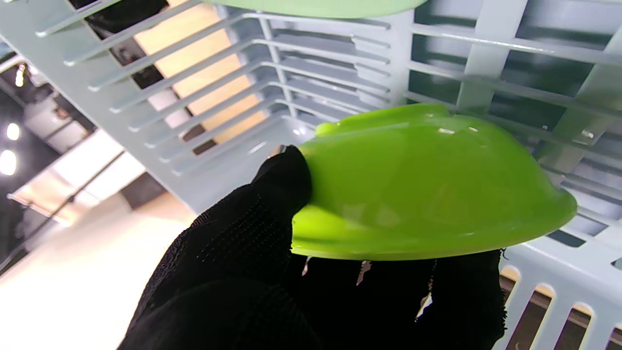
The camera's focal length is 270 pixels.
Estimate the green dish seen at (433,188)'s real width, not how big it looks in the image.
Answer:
3 in
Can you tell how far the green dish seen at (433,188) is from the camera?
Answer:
4 in
